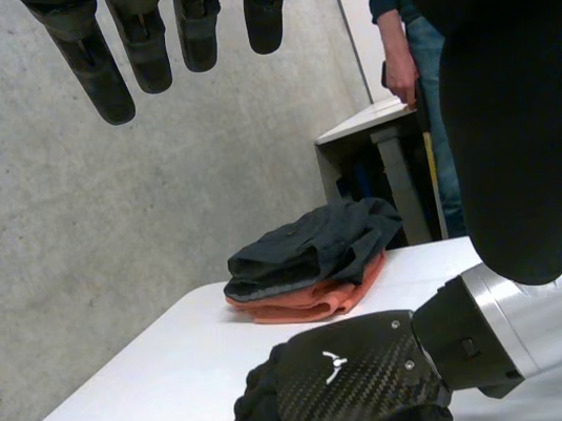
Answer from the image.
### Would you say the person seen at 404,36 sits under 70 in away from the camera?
yes

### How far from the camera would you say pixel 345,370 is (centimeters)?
24.2 cm

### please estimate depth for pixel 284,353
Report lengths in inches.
10.8 in

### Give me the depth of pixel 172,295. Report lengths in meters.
0.900 m

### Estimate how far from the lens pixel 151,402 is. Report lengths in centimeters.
54.0 cm

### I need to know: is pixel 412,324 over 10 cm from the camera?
yes

